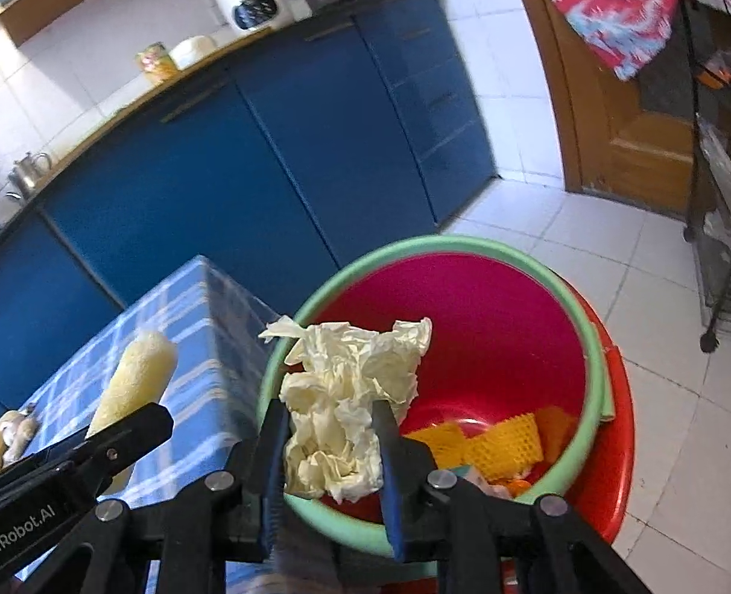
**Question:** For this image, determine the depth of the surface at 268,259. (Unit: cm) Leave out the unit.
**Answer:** 83.8

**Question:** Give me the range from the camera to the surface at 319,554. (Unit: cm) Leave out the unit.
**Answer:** 22.0

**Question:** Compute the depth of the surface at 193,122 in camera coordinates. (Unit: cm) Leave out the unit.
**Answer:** 62.4

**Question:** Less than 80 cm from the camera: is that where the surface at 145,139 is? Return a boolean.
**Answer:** true

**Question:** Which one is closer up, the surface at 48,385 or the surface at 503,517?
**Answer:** surface at 503,517

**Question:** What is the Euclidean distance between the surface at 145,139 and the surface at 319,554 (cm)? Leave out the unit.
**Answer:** 72.0

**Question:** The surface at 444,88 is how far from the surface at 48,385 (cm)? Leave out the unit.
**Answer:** 126.6

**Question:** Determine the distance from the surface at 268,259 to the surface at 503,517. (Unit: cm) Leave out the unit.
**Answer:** 82.4

